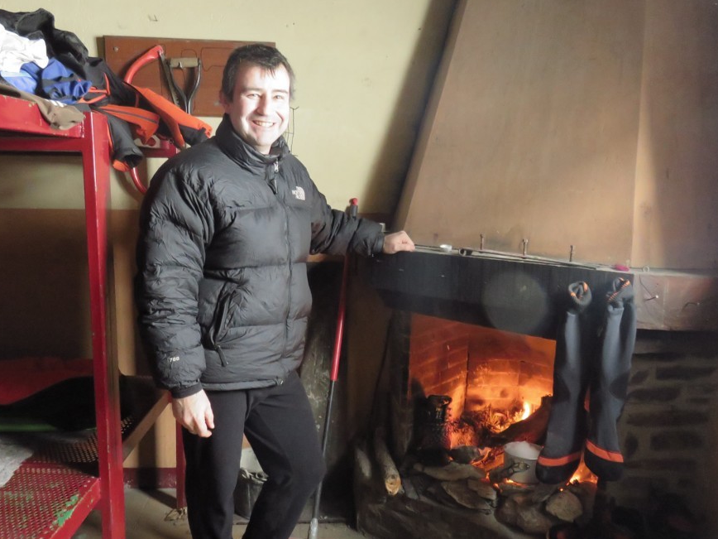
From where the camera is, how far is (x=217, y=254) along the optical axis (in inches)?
56.7

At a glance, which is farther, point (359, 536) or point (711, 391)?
point (359, 536)

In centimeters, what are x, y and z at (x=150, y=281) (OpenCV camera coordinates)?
(-50, 3, 132)

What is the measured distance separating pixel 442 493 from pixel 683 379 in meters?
0.87

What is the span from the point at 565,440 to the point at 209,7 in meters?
1.94

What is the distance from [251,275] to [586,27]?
1.32 metres

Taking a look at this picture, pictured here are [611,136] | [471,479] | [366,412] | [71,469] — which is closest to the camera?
[71,469]

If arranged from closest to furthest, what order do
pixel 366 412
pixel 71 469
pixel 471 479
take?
pixel 71 469 < pixel 471 479 < pixel 366 412

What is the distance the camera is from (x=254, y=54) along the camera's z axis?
1.46m

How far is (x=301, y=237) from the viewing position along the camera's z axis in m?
1.59

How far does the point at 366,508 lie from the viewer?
2.12 m

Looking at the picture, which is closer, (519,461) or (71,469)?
(71,469)

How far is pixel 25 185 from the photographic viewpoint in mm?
2155

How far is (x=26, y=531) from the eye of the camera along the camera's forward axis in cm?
119

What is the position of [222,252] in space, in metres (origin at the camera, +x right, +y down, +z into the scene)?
(-0.35, -0.04, 1.43)

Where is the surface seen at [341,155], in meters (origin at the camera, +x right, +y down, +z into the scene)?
(-0.07, -0.46, 2.27)

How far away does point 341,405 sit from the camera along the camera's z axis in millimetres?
2318

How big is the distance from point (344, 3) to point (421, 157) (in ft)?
2.20

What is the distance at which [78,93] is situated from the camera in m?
1.40

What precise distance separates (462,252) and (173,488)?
5.32ft

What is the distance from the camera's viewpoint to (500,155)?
6.18ft

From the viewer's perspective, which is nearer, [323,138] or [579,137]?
[579,137]

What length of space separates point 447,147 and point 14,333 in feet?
6.14
